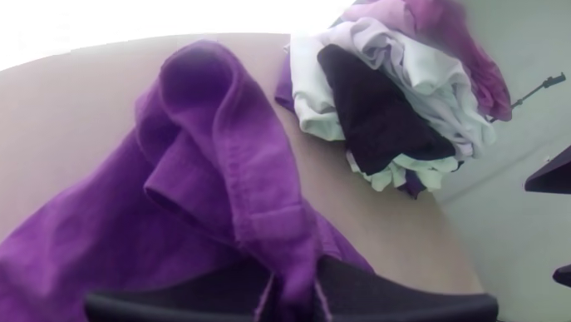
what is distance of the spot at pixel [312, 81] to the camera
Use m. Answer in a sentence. Measured from the camera, the spot at pixel [312, 81] is 0.328 meters away.
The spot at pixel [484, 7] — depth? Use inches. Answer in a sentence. From the lens, the spot at pixel [484, 7] is about 45.4 inches away.
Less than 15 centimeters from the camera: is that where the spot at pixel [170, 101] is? yes
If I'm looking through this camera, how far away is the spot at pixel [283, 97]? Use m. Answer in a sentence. The camera sees the spot at pixel [283, 97] at a depth of 0.352 meters.
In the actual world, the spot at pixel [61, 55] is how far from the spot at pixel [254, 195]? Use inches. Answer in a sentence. The estimated distance from the spot at pixel [254, 195] to the spot at pixel [61, 55] is 10.4 inches.
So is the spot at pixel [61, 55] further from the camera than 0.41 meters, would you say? no
